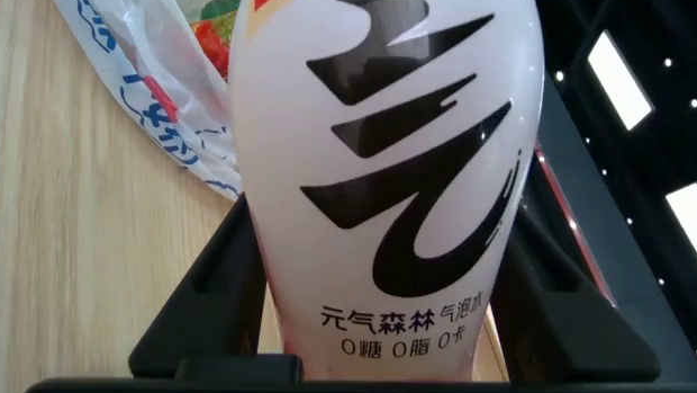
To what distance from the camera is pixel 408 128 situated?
0.060 meters

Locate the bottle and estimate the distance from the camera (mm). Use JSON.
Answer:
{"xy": [394, 172], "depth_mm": 63}

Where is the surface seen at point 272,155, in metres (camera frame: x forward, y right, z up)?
(0.067, -0.014, 0.007)

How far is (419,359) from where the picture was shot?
8.7cm

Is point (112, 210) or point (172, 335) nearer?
point (172, 335)

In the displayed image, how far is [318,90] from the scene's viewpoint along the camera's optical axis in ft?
0.197

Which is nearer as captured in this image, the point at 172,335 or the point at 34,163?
the point at 172,335

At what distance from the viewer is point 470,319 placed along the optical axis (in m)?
0.086

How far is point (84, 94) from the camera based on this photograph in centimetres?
16.2

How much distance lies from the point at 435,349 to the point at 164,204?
154 millimetres

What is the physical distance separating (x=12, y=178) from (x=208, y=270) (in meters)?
0.090

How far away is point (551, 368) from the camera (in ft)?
0.237

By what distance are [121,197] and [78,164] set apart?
0.071 ft

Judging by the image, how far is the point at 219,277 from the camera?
3.33 inches

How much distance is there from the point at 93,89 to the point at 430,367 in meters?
0.181

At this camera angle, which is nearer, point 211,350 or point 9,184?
point 211,350

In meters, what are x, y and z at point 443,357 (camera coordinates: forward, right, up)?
(0.089, 0.023, -0.039)

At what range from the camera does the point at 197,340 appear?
68 millimetres
